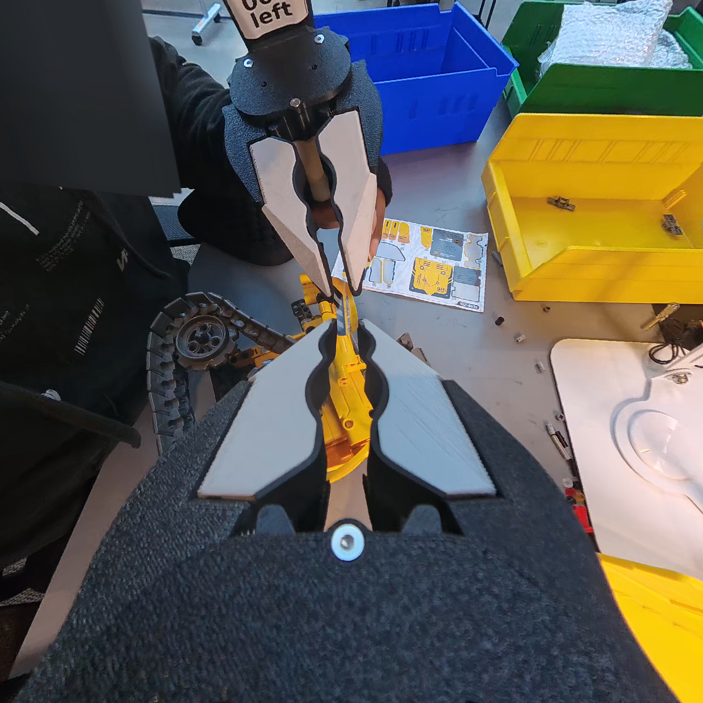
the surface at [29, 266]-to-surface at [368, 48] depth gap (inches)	12
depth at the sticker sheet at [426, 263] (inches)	15
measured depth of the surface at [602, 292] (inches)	13
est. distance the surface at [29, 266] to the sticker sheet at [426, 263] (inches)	14
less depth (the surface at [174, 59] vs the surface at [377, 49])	surface at [174, 59]
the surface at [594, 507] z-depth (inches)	10
